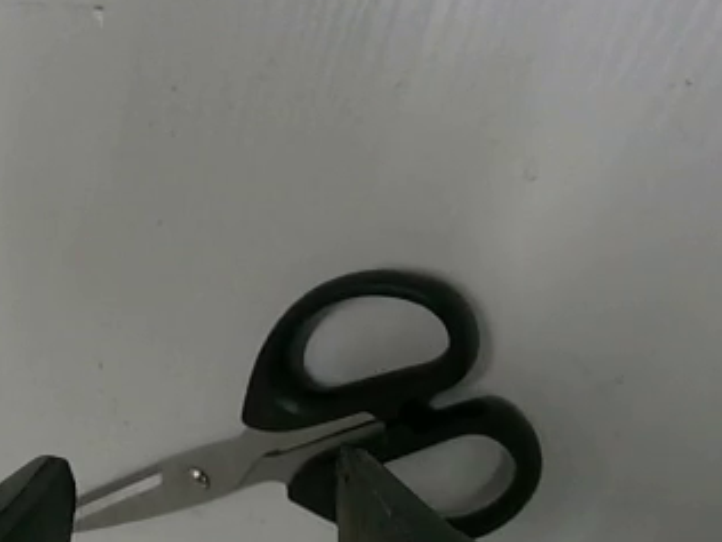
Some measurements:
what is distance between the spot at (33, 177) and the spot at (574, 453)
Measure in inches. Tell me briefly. 5.6 inches or so.
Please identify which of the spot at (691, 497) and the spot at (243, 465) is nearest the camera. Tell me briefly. Looks like the spot at (691, 497).
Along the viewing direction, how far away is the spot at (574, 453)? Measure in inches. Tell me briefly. The spot at (574, 453) sits about 7.6 inches away.
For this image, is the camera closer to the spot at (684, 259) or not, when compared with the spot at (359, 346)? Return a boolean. true
